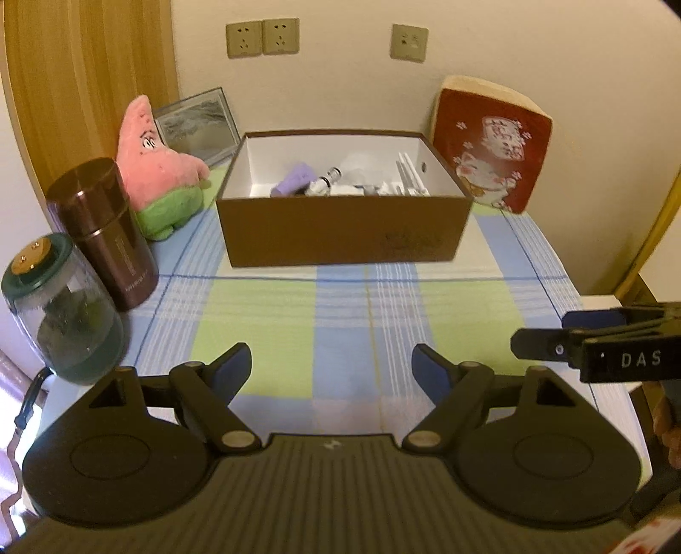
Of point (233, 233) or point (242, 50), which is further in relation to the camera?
point (242, 50)

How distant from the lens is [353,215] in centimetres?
39.2

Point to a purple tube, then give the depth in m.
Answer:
(294,183), 0.538 m

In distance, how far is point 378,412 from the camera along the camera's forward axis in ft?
0.988

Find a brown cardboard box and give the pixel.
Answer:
(341, 239)

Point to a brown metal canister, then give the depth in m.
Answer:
[102, 235], 0.299 m

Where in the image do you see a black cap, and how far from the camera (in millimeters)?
(324, 181), 536 millimeters

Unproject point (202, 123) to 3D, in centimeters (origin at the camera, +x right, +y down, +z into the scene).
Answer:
(-28.8, -32.6, 61.0)

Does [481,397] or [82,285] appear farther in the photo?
[82,285]

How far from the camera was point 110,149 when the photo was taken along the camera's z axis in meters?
0.403

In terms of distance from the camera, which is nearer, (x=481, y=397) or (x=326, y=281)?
(x=481, y=397)

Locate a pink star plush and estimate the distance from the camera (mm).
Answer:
[158, 179], 418 mm

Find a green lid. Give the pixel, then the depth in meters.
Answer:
(59, 260), 0.219 meters

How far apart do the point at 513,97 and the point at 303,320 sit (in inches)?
22.04

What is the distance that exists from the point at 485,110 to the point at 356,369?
48.6cm

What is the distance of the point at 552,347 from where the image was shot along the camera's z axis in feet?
0.462

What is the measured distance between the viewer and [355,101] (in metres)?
0.683

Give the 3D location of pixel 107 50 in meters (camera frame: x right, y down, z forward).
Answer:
(-0.366, -0.359, 0.323)

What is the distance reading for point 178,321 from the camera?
1.228ft

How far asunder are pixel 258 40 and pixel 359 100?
282mm

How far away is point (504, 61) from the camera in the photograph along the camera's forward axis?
0.577m

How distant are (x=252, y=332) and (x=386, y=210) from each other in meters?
0.223

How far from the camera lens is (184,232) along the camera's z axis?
501 millimetres
